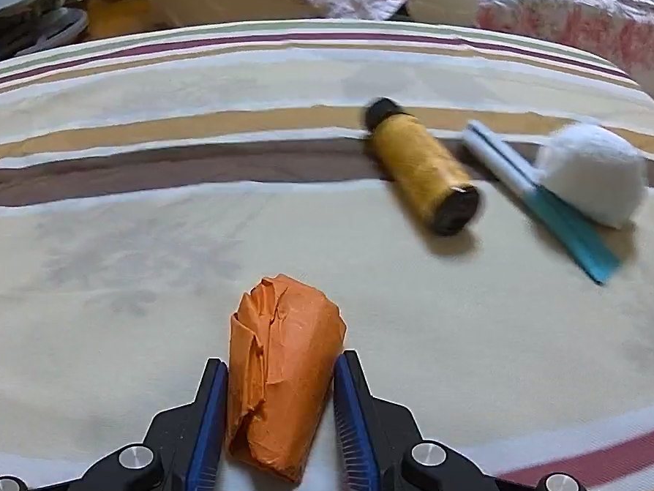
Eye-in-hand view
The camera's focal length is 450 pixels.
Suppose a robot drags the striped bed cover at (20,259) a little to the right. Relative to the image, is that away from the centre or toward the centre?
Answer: Toward the centre
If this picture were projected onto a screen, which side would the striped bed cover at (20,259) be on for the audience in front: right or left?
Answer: Left
